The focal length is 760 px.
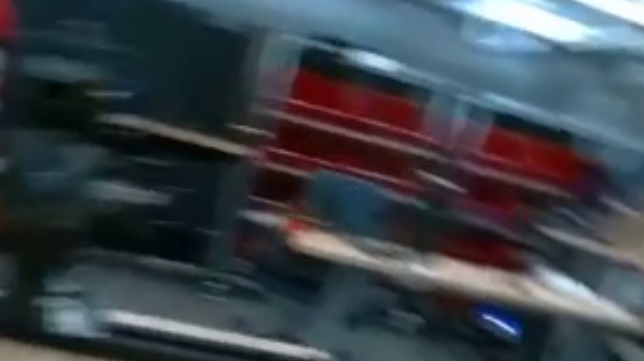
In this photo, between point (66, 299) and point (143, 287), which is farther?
point (143, 287)

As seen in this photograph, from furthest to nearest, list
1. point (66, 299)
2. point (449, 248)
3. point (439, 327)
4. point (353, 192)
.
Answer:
point (439, 327) → point (449, 248) → point (353, 192) → point (66, 299)

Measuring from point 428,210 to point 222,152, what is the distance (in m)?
1.030

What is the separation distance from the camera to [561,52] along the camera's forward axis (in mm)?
4420

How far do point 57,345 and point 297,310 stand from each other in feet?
9.420

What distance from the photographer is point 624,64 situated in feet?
14.651

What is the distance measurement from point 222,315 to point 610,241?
6.526ft

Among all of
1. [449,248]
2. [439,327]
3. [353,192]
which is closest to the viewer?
[353,192]

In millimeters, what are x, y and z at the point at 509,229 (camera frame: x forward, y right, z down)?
(4110, 967, 269)

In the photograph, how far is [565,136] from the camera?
435.2 centimetres

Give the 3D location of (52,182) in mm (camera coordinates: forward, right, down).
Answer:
(501, -184, 1)

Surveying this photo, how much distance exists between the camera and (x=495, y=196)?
4.237 meters

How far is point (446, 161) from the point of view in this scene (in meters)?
4.157

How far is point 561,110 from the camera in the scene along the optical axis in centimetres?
442.7

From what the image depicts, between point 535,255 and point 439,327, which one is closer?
point 535,255

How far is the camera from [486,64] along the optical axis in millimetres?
4336

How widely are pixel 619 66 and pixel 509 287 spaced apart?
203.1cm

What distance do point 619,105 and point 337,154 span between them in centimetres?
164.0

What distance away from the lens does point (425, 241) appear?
11.945ft

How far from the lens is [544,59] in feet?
14.459

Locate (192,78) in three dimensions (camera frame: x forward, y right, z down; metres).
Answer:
(3.687, -0.633, -0.488)

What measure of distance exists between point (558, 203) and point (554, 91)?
61.7 cm
